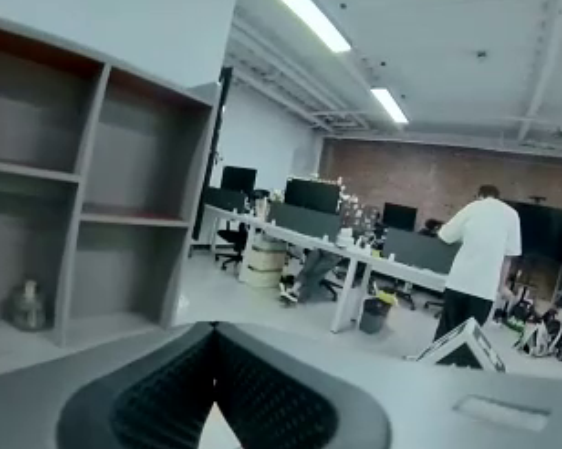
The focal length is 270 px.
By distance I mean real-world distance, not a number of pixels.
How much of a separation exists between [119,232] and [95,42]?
1.412 ft

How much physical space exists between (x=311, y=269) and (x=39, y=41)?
2.958 meters

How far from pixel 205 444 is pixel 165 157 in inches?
22.90

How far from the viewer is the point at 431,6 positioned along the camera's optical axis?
5.941 ft

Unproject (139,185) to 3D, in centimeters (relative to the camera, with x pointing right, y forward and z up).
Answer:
(-32.2, 57.1, 8.7)

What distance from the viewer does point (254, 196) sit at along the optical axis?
333.1 centimetres

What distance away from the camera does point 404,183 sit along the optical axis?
4738 millimetres

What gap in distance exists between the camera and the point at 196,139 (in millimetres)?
577

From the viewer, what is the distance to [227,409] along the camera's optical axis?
4.03 inches

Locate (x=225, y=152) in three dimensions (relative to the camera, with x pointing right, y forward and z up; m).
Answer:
(-0.746, 3.660, 0.994)

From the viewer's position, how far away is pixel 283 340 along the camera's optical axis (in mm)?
101

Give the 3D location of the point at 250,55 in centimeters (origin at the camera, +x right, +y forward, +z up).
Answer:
(-29.4, 306.3, 210.3)

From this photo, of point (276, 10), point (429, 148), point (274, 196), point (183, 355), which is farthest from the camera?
point (429, 148)

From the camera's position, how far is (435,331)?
9.559ft

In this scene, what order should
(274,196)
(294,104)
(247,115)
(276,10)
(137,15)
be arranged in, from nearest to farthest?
1. (137,15)
2. (276,10)
3. (274,196)
4. (247,115)
5. (294,104)

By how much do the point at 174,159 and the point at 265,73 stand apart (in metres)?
3.480

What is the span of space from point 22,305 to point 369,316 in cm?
257.3

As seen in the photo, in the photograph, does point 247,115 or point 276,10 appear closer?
point 276,10

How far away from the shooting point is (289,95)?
401.4cm

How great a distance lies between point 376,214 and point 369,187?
2479 mm

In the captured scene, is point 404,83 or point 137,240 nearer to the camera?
point 137,240

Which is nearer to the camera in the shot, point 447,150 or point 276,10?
point 276,10

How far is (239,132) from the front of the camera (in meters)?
3.768
